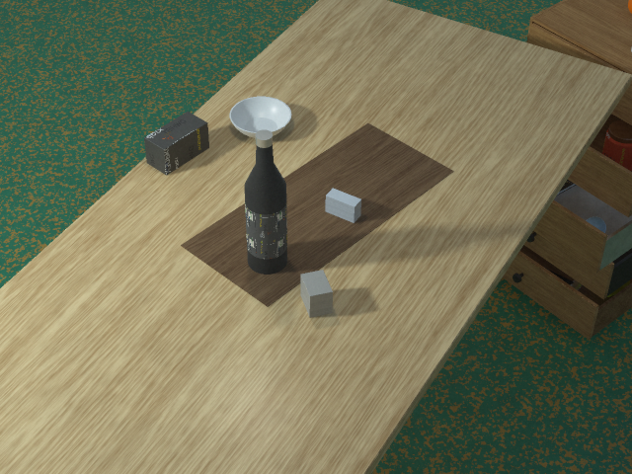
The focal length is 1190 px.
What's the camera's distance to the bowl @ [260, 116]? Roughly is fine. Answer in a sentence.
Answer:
Judging by eye, the bowl @ [260, 116] is 9 feet from the camera.
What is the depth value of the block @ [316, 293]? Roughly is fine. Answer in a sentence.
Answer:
The block @ [316, 293] lies at roughly 7 feet from the camera.
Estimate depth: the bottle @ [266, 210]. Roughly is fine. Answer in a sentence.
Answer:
In camera coordinates, the bottle @ [266, 210] has a depth of 7 feet.
